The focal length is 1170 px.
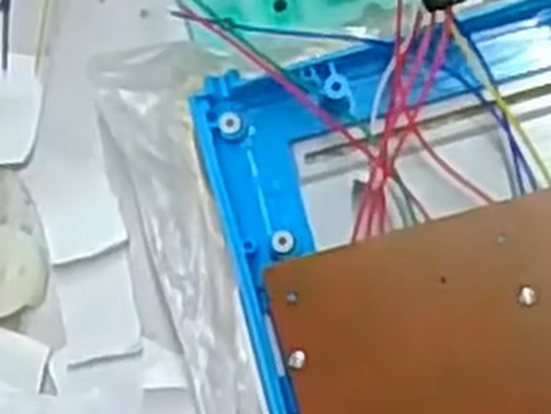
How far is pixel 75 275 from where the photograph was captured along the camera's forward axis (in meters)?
0.30

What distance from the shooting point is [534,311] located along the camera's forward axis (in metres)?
0.25

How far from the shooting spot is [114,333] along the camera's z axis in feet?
0.97

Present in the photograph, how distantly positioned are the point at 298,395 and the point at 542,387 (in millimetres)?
52

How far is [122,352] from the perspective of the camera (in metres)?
0.29

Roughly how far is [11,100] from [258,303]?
3.85 inches

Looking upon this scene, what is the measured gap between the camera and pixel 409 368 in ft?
0.82

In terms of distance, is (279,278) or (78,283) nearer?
(279,278)

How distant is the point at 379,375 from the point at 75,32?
0.12m

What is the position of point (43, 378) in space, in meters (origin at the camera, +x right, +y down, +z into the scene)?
(-0.058, 0.043, 0.297)

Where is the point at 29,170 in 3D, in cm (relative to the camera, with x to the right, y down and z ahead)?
(-6.3, -0.9, 30.5)

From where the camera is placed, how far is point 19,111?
1.009 ft

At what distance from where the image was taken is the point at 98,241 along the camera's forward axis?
0.985ft

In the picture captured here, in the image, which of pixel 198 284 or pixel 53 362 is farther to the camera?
pixel 53 362

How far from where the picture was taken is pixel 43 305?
0.993 feet

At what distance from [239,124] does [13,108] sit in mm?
77

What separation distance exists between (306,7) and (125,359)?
9.8cm

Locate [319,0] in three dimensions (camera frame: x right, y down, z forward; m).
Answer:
(0.011, -0.051, 0.291)

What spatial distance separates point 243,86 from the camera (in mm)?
260

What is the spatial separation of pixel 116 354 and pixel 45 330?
0.02 metres

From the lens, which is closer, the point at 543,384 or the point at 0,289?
the point at 543,384
